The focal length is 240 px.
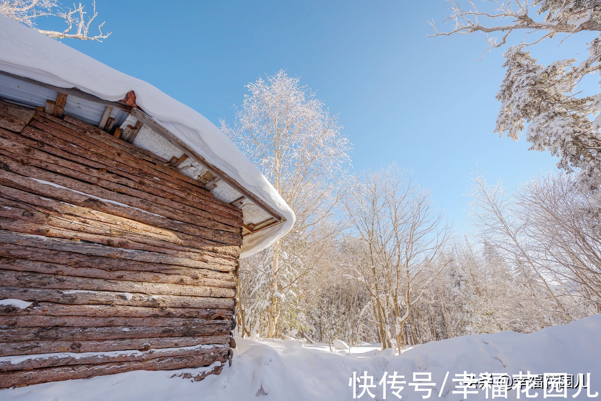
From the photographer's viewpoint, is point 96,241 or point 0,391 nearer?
point 0,391

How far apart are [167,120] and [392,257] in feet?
29.4

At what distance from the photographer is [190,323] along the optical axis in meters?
3.86

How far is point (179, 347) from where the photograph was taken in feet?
12.0

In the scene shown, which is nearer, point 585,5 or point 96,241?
point 96,241

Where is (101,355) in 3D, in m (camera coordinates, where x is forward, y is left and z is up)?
(3.08, 2.51, -1.96)

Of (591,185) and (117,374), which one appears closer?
(117,374)

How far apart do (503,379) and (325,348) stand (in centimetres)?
1183

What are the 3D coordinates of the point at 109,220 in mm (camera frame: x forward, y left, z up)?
(3504, 2744, -283)

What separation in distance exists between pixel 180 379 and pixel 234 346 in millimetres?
1119

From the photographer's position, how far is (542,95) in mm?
9391

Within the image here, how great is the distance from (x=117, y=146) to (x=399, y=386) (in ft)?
19.2

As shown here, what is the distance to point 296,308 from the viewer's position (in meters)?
11.9

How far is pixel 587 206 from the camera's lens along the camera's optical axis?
7.50 m

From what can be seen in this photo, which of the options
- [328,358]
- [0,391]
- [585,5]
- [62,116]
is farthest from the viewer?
[585,5]

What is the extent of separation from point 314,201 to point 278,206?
6.31 metres

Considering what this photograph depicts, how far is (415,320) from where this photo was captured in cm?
2592

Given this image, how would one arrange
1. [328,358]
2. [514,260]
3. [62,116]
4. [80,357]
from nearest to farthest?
[80,357], [62,116], [328,358], [514,260]

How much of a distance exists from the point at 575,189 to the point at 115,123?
12.9 meters

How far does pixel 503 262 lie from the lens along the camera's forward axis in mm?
12172

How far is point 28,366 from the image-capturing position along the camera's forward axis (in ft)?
8.70

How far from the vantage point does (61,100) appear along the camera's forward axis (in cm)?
320

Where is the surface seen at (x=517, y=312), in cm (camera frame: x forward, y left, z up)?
(1318, -1167, -604)
